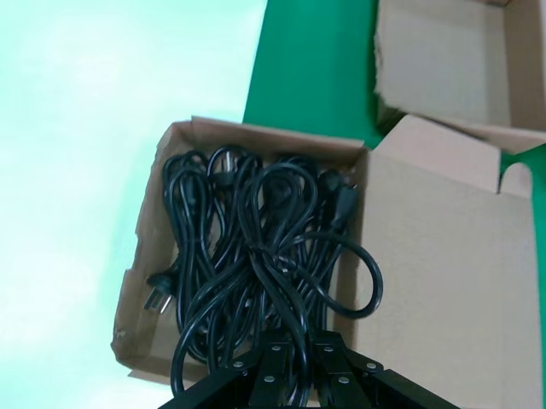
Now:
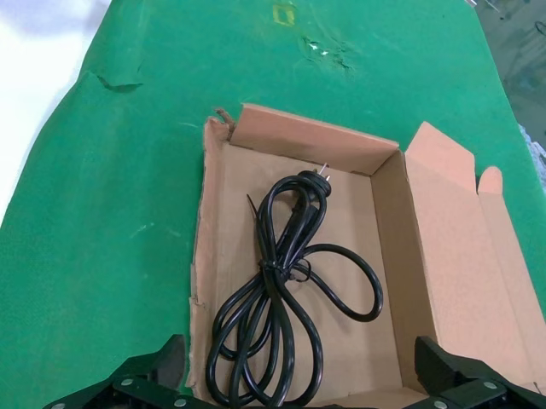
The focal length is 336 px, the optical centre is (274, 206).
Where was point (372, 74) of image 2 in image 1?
out of view
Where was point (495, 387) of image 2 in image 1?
on the gripper
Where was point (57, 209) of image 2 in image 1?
[289, 14]
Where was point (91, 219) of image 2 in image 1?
[307, 21]
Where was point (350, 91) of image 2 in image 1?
out of view
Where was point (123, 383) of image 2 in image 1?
on the gripper
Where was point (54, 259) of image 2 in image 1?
[290, 40]
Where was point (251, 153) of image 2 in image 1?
out of view
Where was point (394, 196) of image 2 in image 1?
[525, 12]
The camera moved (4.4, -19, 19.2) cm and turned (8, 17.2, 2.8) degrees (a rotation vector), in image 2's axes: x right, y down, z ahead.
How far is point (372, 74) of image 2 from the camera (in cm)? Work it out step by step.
In image 1: out of view, so can't triangulate
Estimated depth ≈ 47.4 cm
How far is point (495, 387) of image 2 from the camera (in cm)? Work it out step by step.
In image 1: it moves with the camera, so can't triangulate
Estimated depth ≈ 9.8 cm
